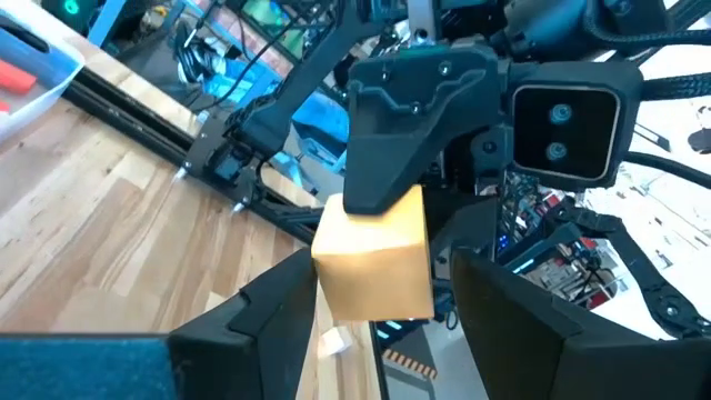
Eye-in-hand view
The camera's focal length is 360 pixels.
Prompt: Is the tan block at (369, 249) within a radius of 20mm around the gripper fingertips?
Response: Yes

